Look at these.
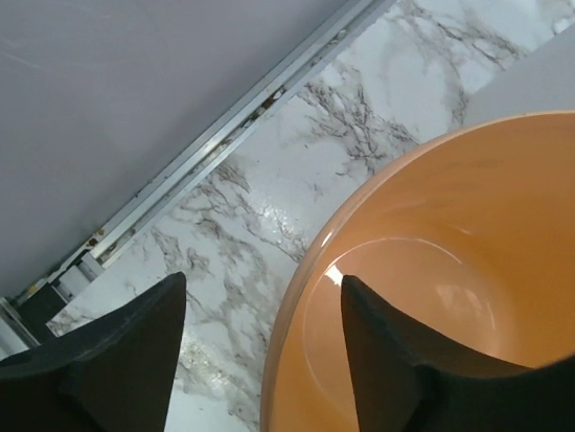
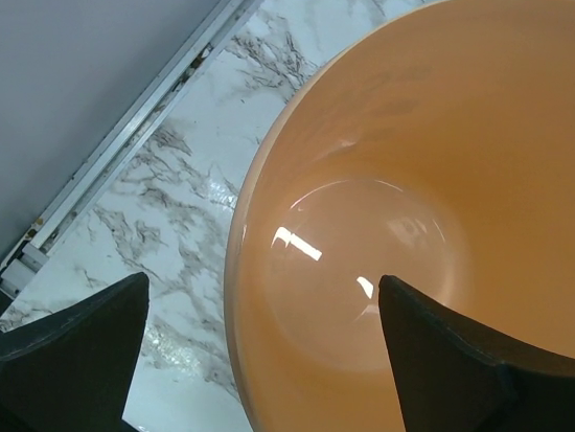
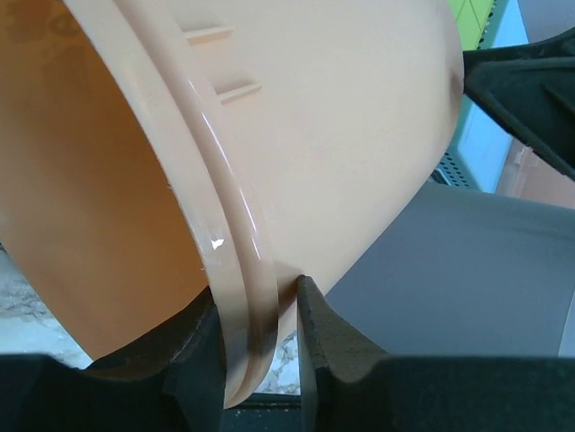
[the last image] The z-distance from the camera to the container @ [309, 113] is 0.140 m.
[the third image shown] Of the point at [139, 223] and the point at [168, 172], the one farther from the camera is the point at [139, 223].
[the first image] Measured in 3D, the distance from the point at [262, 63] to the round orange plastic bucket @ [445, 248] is 0.260 m.
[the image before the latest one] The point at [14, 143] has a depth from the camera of 0.311 m.
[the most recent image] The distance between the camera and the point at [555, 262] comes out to 0.338 m.
